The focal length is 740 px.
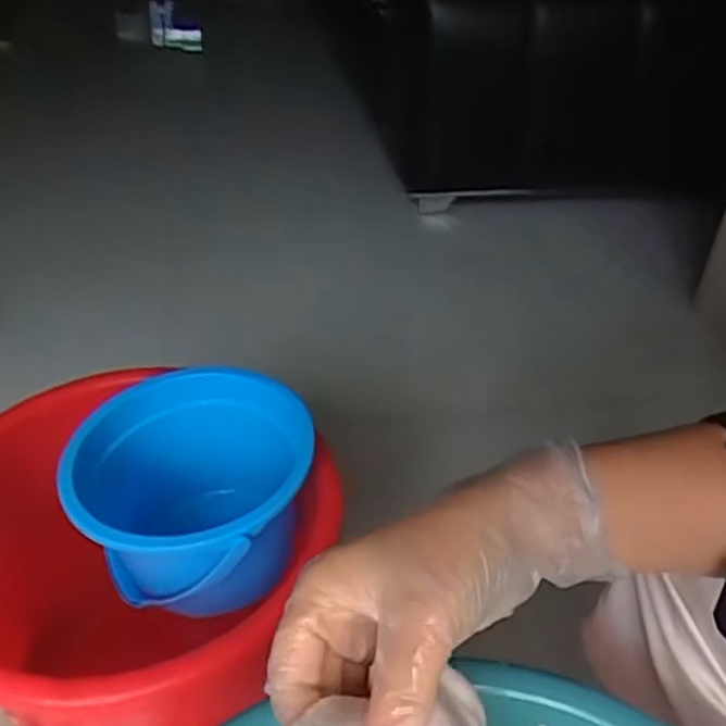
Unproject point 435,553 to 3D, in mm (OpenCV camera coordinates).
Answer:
(26, 70, 270)

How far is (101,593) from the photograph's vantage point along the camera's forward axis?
72.7cm

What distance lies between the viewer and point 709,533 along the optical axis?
0.302 metres

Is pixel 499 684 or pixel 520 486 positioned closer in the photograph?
pixel 520 486

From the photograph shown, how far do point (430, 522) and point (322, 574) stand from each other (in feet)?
0.150

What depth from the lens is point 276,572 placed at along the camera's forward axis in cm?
64.9

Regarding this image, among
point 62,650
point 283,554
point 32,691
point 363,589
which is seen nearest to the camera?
point 363,589

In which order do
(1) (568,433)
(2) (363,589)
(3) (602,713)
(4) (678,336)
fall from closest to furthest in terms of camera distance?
(2) (363,589)
(3) (602,713)
(1) (568,433)
(4) (678,336)

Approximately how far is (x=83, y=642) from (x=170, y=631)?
0.083 metres

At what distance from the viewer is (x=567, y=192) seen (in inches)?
80.95

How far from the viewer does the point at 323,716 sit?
0.259 meters

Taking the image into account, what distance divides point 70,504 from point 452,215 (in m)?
1.606

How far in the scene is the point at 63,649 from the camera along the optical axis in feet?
2.363

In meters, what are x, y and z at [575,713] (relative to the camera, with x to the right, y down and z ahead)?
(0.109, 0.180, 0.379)

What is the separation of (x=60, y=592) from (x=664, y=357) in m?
1.160

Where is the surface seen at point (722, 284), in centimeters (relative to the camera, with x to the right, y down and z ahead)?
(71.3, -15.7, 146.6)

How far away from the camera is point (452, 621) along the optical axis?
0.254 meters

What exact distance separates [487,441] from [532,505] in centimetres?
96.5

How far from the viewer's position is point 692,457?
0.312m

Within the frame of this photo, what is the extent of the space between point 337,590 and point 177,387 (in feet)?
1.507

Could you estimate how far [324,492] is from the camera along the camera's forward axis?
1.975 feet

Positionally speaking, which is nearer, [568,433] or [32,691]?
[32,691]
